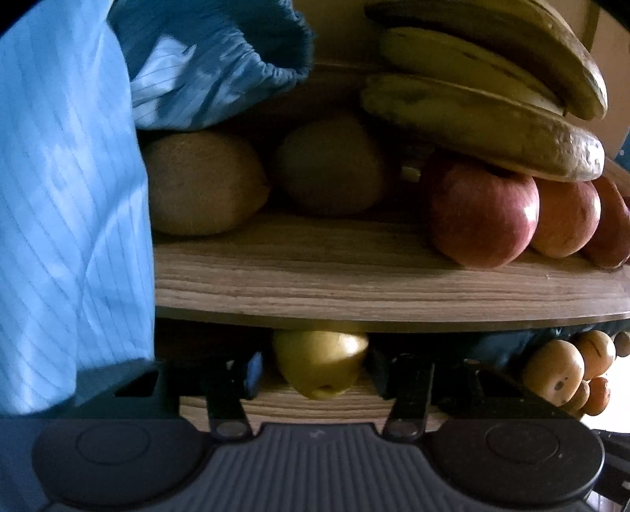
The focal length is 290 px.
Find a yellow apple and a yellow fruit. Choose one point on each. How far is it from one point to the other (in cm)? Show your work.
Yellow apple: pixel (320, 363), depth: about 11.6 cm
Yellow fruit: pixel (554, 372), depth: about 13.3 cm
Gap in the image plane: about 15.4 cm
Depth gap = 13.3 - 11.6 = 1.7 cm
Distance = sqrt(gap in the image plane^2 + depth gap^2) = sqrt(15.4^2 + 1.7^2) = 15.5 cm
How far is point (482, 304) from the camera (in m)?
0.125
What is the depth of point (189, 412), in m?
0.142
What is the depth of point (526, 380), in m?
0.146
